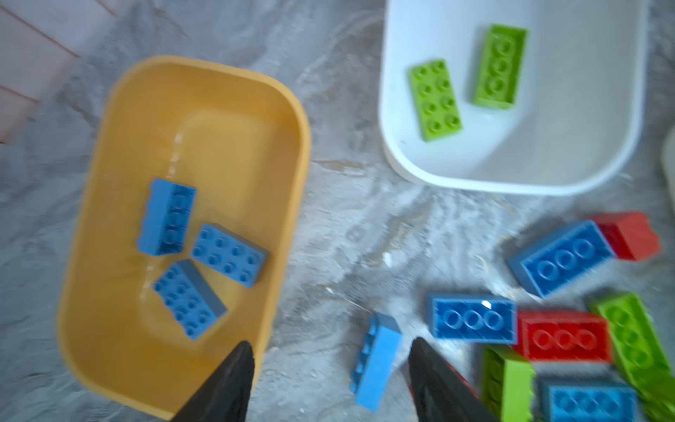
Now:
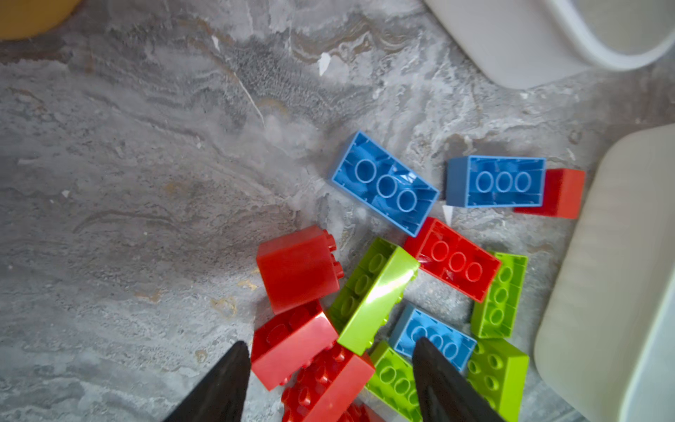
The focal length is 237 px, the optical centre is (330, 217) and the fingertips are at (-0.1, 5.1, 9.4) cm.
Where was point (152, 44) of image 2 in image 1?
[304, 312]
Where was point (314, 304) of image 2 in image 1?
out of view
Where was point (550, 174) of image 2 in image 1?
[606, 229]
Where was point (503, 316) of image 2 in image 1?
[648, 353]
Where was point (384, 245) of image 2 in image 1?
[493, 353]
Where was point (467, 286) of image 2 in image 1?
[587, 353]
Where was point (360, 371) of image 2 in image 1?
out of view
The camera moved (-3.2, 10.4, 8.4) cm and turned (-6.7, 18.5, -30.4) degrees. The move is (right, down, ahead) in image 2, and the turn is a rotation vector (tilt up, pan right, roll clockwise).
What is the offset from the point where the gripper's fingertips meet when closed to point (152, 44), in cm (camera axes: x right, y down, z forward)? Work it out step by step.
Same point in image 1: (304, 312)
Lens distortion: small, but non-square pixels can throw off triangulation
Depth ≈ 12.7 cm
Right of the camera ≈ -9.5 cm
Down from the camera ≈ -8.7 cm
Offset = (right, down, depth) - fingertips = (-9.5, -8.7, 12.7) - (-0.1, 5.1, 9.4) = (-9.4, -13.8, 3.3) cm
Would closing now pinch that exact spot? no
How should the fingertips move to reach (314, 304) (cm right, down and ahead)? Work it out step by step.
Same point in image 1: out of view, so can't triangulate
Depth ≈ 14.5 cm
Right of the camera ≈ -1.0 cm
Down from the camera ≈ 4.9 cm
Offset = (right, down, depth) - fingertips = (-1.0, 4.9, 14.5) - (-0.1, 5.1, 9.4) = (-0.9, -0.2, 5.1) cm
Would closing now pinch that exact spot? no
